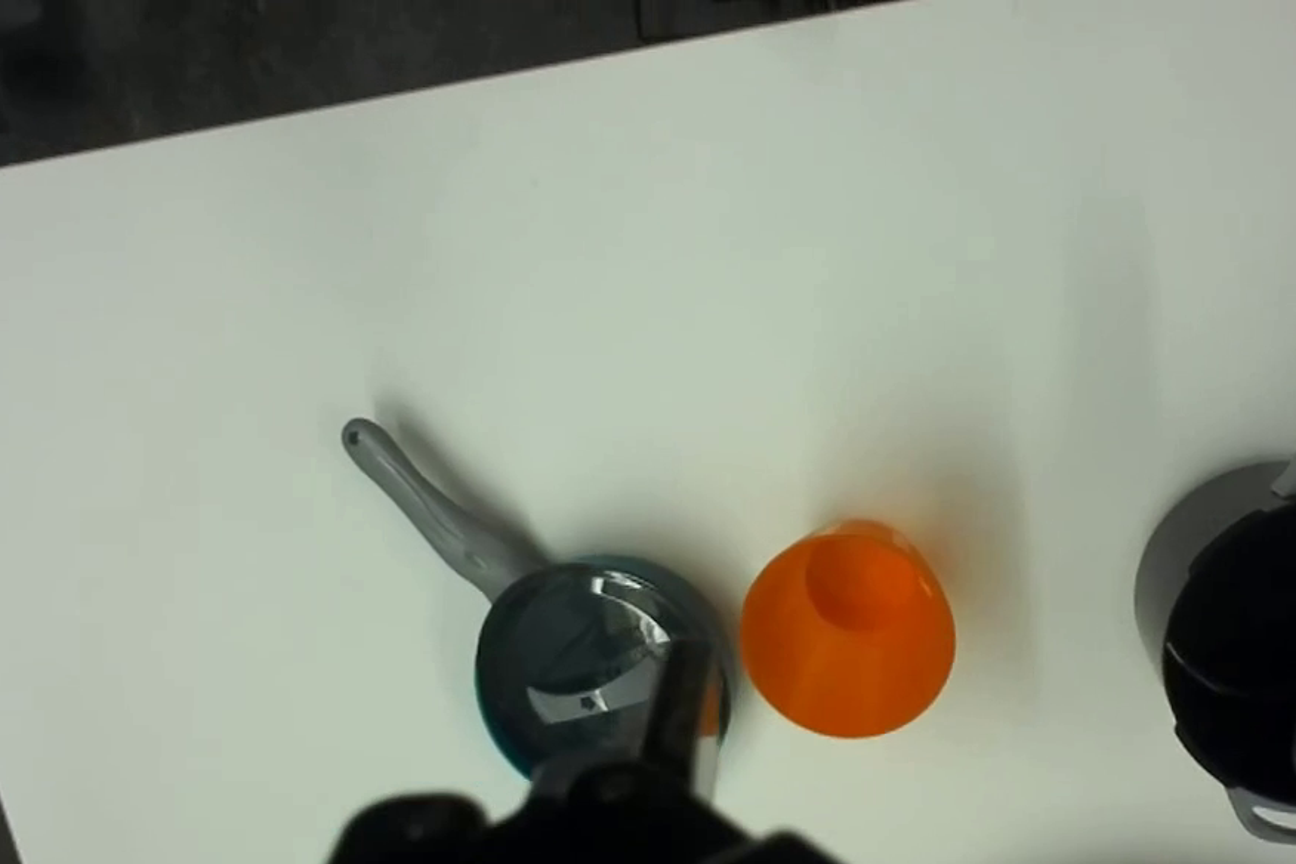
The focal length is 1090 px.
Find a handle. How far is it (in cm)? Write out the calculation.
Pixel: (484, 549)
Edges: (342, 433), (518, 578)
Apparent size = sqrt((518 - 342)^2 + (578 - 433)^2) = 228 px
Actual size: about 9.8 cm
Distance from the camera = focal length * actual size / apparent size = 1090 * 9.8 / 228 = 46.9 cm
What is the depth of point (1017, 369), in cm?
44.3
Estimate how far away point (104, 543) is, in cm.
52.4
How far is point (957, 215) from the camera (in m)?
0.43
